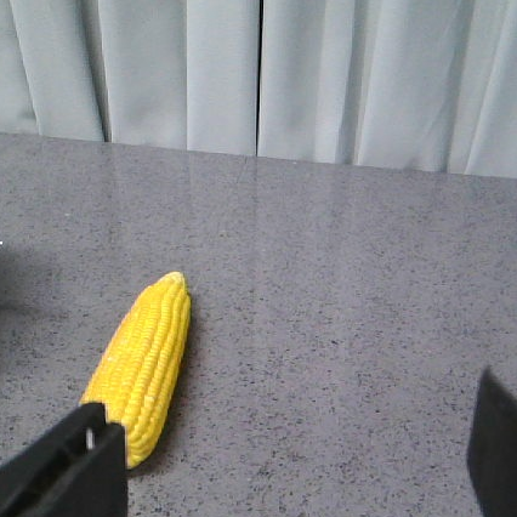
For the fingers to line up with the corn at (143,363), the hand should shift 91 millimeters to the left.
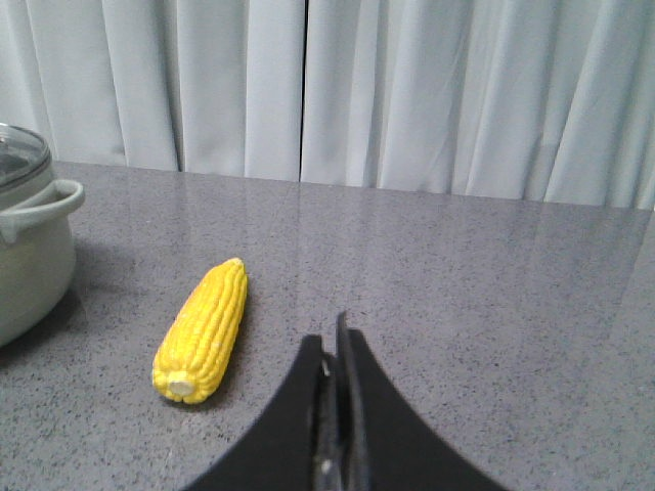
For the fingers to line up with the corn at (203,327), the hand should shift 95 millimeters to the left.
